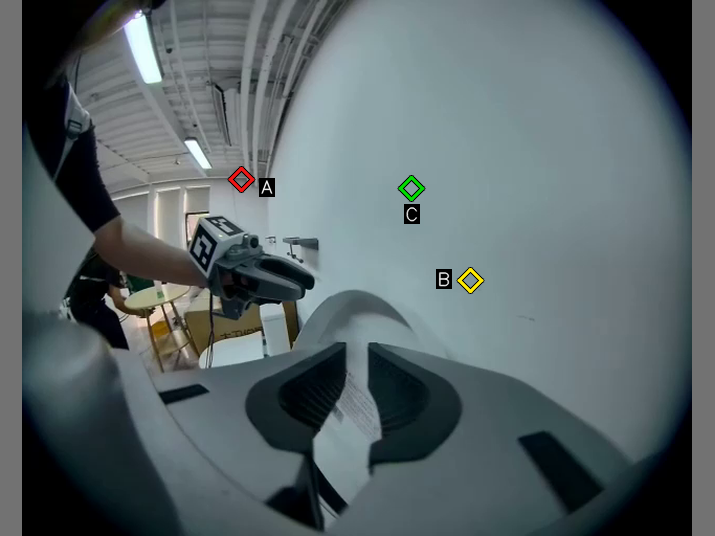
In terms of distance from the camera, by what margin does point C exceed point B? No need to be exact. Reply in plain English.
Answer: Approximately 7 cm.
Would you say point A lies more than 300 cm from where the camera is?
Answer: yep
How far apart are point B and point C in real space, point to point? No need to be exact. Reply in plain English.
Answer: It comes to 18 cm.
